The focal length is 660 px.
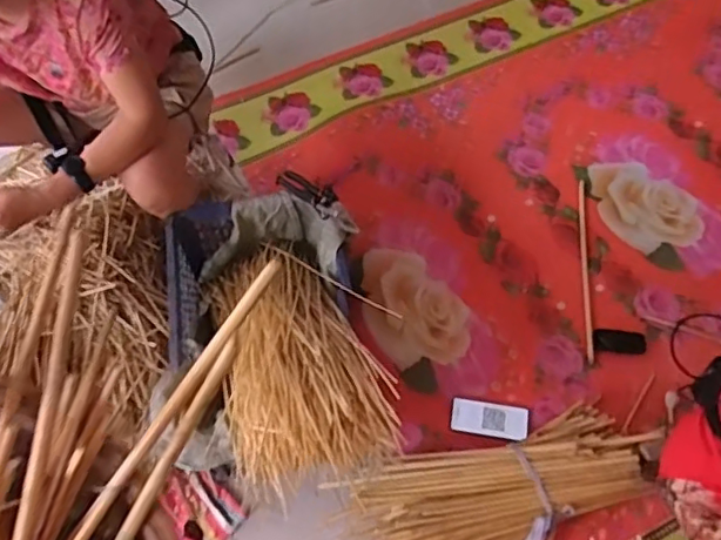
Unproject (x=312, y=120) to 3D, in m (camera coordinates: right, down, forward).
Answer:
(-0.133, -0.420, 1.854)

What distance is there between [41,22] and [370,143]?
86.5 centimetres

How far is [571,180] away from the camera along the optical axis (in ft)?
5.575

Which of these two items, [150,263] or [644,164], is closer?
[150,263]

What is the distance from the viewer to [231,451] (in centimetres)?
106.3

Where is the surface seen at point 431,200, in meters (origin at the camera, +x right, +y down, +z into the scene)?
(0.178, -0.175, 1.658)

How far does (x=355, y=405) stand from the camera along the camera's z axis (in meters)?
1.006

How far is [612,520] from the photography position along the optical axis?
4.065 ft

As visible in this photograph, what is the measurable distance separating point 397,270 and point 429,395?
300 mm

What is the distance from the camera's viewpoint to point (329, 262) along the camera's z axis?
1.306 m

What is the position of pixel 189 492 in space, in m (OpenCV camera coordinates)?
(-0.338, 0.440, 1.308)

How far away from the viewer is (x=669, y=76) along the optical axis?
1.919m

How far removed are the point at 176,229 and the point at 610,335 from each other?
949mm

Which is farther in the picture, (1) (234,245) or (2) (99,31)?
(1) (234,245)

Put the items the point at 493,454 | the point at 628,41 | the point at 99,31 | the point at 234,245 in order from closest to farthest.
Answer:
the point at 99,31 → the point at 493,454 → the point at 234,245 → the point at 628,41

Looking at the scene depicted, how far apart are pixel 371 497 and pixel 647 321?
71.0 cm

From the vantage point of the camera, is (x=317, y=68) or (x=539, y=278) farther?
(x=317, y=68)

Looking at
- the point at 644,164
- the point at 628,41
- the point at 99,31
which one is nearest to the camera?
the point at 99,31

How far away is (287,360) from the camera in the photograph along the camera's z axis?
1078 millimetres

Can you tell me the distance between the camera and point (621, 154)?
1.749 metres

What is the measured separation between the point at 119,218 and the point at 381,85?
85.4cm

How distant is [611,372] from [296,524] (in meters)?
0.724

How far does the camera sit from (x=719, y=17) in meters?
2.053
